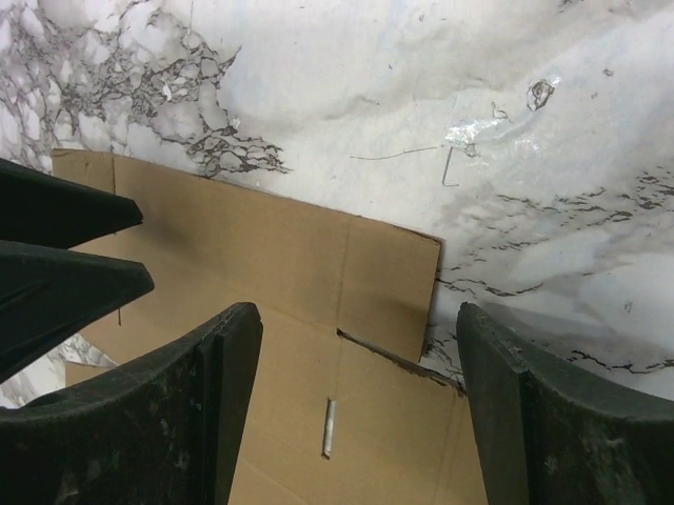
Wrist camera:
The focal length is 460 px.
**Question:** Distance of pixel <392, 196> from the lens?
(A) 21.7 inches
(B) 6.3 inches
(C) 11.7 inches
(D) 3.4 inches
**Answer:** (B) 6.3 inches

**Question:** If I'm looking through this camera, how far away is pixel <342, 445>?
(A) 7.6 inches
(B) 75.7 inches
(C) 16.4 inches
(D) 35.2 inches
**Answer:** (A) 7.6 inches

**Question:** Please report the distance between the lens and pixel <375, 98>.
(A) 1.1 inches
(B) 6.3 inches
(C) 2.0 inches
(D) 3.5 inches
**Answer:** (B) 6.3 inches

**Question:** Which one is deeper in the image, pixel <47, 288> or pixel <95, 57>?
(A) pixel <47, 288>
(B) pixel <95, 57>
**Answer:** (B) pixel <95, 57>

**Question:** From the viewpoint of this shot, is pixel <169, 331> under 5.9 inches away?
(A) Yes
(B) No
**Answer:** (B) No

